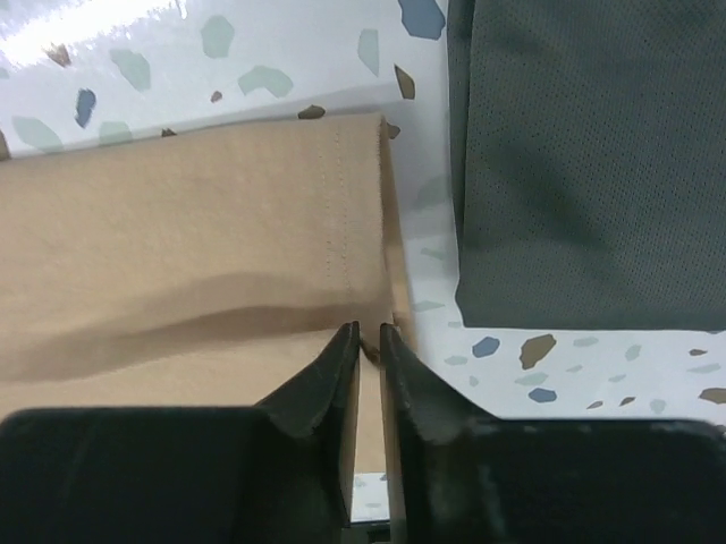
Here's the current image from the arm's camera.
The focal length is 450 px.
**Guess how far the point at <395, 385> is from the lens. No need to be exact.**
It's roughly 9 centimetres from the lens.

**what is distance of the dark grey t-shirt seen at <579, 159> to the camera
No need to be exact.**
Approximately 14 centimetres.

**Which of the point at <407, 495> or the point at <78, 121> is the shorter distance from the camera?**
The point at <407, 495>.

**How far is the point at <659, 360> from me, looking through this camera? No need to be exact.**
Looks like 23 centimetres.

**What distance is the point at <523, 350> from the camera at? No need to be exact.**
Approximately 23 centimetres.

